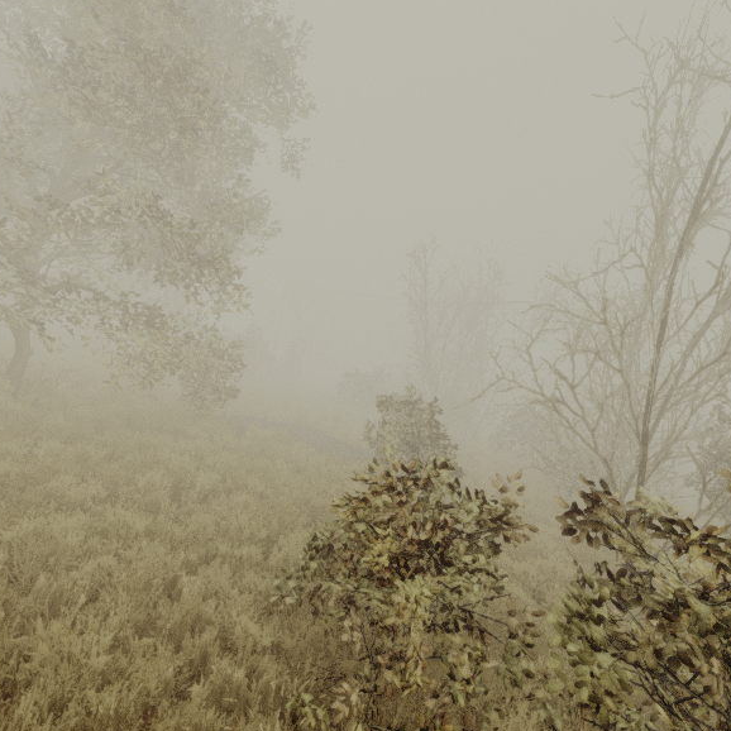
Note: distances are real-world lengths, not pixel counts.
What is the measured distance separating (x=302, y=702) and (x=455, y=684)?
165 centimetres

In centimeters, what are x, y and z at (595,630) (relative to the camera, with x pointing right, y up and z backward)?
(161, -185, -291)

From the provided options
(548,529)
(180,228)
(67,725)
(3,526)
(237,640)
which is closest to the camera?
(67,725)

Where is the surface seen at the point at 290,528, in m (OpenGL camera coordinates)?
(-1.20, -2.58, -6.54)

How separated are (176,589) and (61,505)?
253 cm

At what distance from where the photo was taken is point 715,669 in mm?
2541

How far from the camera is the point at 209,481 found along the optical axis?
778 cm

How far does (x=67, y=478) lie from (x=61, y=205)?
237 inches

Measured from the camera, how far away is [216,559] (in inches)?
208

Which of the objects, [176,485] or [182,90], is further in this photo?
[182,90]

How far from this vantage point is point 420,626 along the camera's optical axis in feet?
11.1

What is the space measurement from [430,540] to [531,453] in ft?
65.6

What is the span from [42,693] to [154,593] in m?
1.44

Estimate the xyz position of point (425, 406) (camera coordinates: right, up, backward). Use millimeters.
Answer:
(1662, -1124, -11263)

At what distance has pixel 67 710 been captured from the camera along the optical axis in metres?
3.07

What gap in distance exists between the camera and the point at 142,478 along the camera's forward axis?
6610 mm

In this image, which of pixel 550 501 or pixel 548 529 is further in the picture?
pixel 550 501

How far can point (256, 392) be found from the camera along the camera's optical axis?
846 inches

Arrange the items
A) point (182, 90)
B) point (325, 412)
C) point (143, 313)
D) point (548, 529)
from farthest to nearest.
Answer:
point (325, 412)
point (143, 313)
point (548, 529)
point (182, 90)

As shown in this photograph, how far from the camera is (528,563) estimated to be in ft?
23.1

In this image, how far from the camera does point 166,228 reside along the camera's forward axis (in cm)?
817

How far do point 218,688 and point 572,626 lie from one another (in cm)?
295

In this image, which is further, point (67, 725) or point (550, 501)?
point (550, 501)
